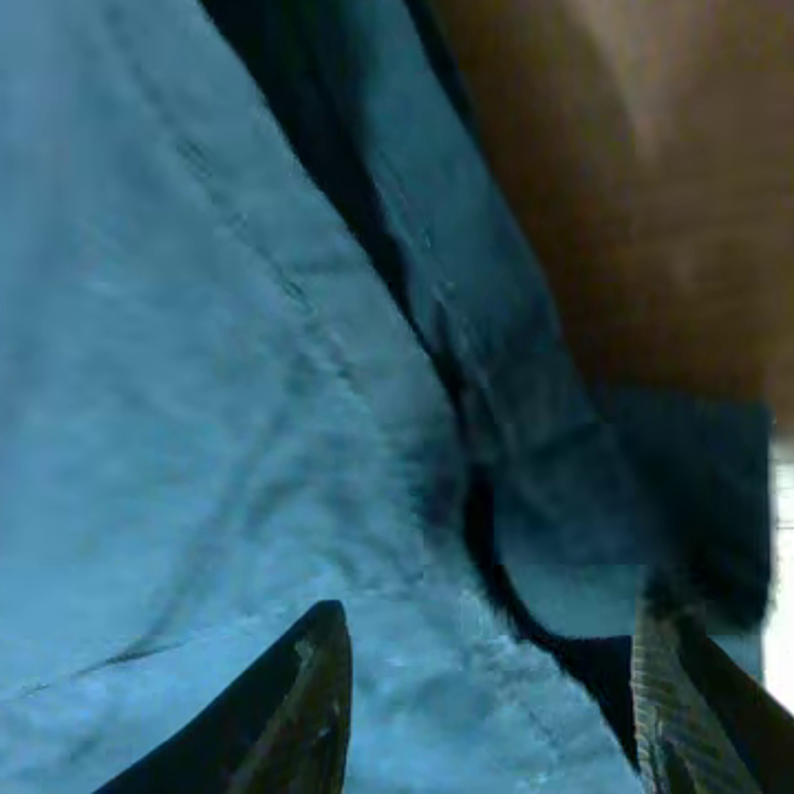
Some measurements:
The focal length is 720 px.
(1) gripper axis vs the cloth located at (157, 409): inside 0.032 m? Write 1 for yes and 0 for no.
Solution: 0
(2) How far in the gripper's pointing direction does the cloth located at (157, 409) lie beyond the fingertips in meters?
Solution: 0.07 m forward.
